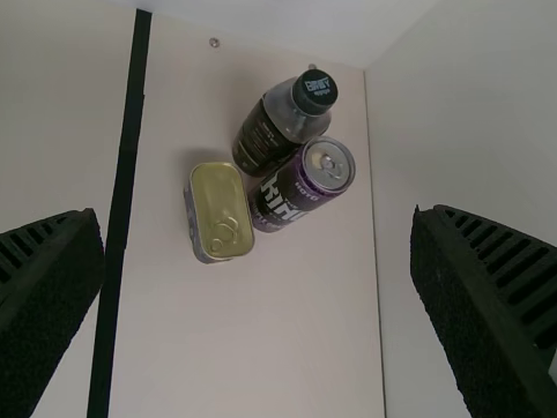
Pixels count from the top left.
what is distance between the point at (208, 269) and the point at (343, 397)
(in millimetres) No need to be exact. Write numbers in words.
Two hundred nine millimetres
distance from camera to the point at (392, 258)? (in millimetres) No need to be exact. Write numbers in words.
Five hundred fifty-four millimetres
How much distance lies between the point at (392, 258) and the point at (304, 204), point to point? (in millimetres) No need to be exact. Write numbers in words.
One hundred eighty-one millimetres
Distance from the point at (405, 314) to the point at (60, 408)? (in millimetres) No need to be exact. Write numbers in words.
Three hundred fifty-eight millimetres
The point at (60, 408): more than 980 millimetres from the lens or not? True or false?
False
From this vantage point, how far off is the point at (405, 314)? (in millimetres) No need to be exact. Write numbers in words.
Five hundred twenty millimetres
